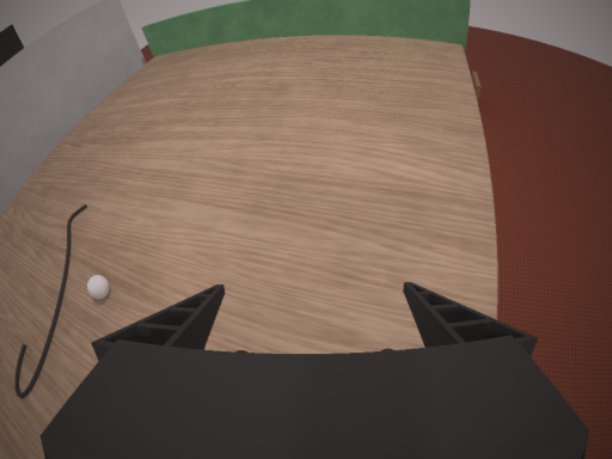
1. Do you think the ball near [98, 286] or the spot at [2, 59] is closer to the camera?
The ball near [98, 286].
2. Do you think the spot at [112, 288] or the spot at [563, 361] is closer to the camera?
The spot at [112, 288].
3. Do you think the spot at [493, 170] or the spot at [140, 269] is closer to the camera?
The spot at [140, 269].
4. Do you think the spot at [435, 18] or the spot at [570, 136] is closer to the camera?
The spot at [435, 18].
